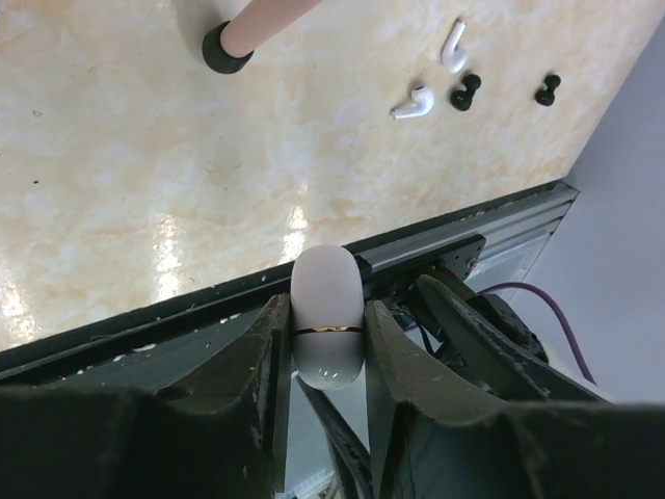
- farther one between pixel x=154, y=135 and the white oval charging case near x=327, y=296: Pixel x=154, y=135
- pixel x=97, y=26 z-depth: 175 mm
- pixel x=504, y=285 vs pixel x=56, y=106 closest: Pixel x=56, y=106
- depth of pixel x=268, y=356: 94 mm
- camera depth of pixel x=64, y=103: 185 mm
